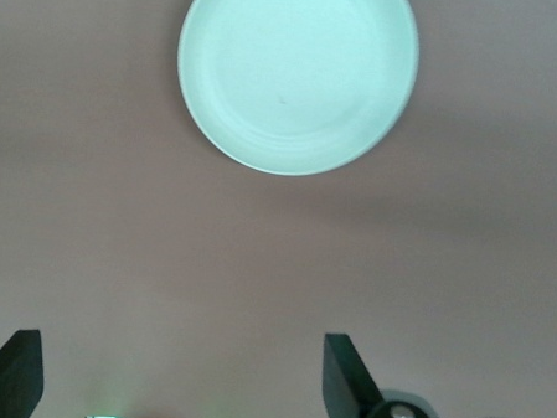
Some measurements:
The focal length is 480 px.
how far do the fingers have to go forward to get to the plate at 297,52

328 millimetres

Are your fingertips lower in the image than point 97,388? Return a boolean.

False

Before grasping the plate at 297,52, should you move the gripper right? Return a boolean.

True

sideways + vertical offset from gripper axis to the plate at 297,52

91 millimetres right, 138 millimetres up

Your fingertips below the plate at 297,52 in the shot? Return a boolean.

True

